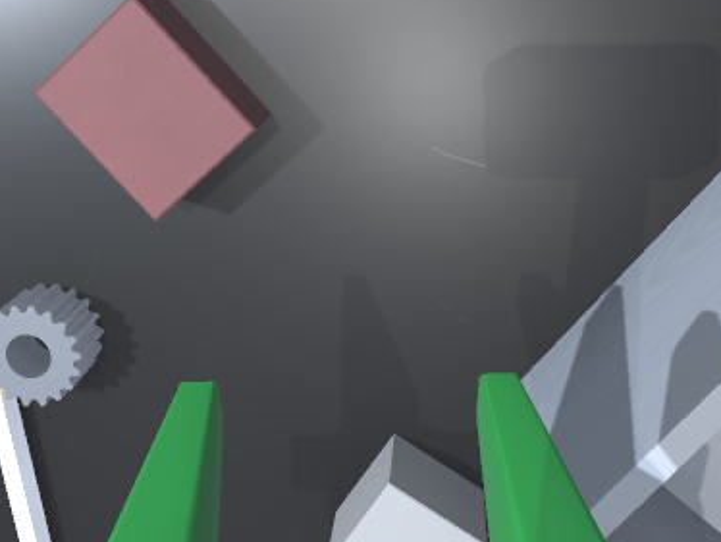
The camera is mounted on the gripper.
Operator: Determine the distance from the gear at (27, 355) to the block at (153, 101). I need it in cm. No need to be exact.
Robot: around 8 cm
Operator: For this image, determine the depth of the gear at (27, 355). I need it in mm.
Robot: around 265 mm
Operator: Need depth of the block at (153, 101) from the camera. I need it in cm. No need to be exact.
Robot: around 23 cm
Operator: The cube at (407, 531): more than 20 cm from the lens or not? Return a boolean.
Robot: true
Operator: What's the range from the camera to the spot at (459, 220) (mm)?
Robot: around 256 mm
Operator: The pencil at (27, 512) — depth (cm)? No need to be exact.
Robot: around 28 cm
